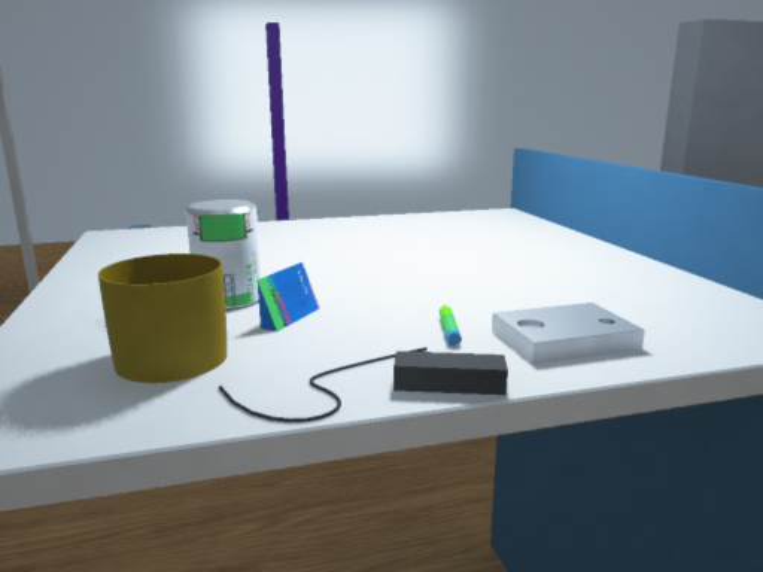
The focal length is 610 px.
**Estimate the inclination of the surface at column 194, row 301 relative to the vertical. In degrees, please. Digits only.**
0

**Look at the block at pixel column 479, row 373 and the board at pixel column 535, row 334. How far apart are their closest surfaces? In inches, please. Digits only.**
1.6

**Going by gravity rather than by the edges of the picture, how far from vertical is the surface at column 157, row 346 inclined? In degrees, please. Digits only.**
2

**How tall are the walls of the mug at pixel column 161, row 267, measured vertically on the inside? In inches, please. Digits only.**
3.2

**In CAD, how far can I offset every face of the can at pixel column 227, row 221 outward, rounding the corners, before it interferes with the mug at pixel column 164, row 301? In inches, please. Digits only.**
1.5

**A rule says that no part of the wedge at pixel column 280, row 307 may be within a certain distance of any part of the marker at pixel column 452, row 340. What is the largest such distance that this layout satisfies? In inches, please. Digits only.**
5.1

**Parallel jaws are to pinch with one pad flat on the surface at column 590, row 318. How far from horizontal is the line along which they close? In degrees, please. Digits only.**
90

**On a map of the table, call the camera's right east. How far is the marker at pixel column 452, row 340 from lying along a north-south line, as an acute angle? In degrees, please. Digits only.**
0

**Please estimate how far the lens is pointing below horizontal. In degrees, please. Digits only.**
17

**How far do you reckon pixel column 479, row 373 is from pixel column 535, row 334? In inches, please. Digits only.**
3.8

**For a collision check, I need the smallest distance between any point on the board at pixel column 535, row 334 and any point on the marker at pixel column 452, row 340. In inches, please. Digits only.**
1.4

